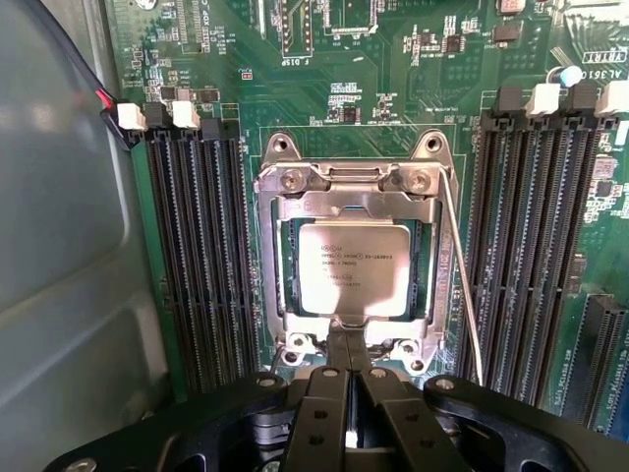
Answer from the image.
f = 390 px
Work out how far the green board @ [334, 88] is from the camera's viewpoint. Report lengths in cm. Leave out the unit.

13.8

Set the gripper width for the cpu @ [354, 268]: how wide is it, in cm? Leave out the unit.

4.3

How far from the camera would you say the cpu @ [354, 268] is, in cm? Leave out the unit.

15.1

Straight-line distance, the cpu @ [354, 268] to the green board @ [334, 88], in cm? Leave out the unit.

6.7

